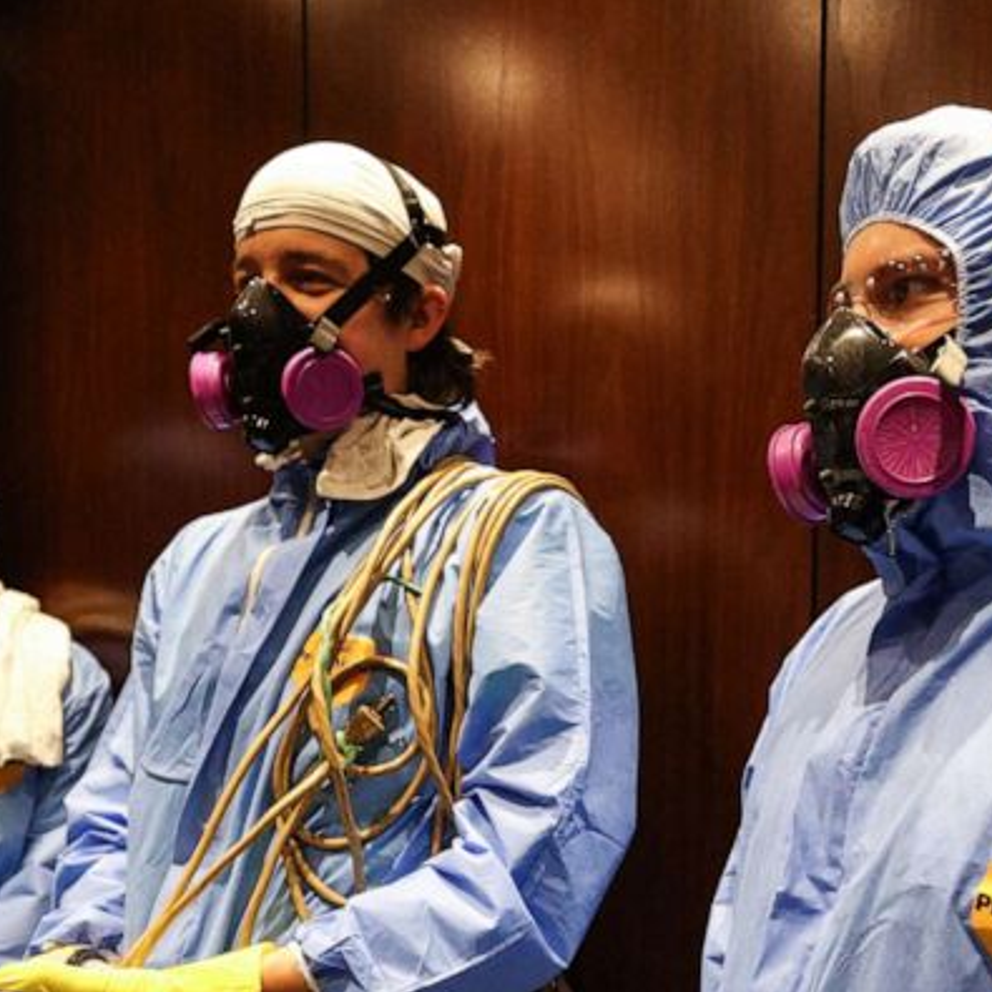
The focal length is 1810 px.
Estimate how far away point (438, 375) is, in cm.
151.1
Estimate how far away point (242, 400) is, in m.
1.419
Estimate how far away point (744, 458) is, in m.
1.574
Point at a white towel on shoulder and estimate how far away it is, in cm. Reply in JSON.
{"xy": [13, 686], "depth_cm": 177.9}
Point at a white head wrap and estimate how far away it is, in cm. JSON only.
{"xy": [345, 204], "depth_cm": 143.0}
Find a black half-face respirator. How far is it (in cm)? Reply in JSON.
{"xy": [295, 350], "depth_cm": 141.5}
